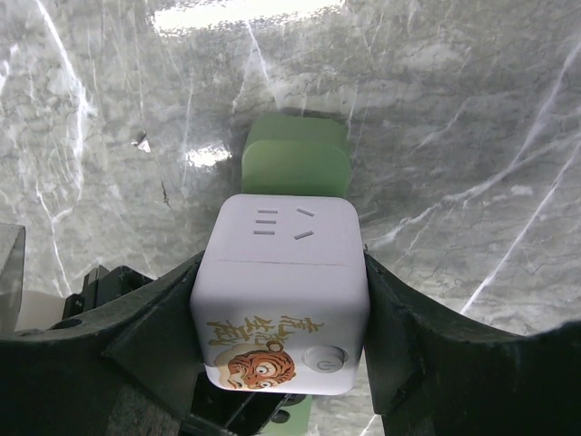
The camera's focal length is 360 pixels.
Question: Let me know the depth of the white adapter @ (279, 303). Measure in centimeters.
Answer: around 10.9 centimeters

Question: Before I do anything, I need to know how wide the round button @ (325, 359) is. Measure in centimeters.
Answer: around 1.4 centimeters

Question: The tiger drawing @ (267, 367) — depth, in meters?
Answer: around 0.123 meters

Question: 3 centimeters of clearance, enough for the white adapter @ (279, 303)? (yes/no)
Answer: no

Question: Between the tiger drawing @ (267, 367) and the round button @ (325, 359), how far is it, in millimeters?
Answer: around 21 millimeters

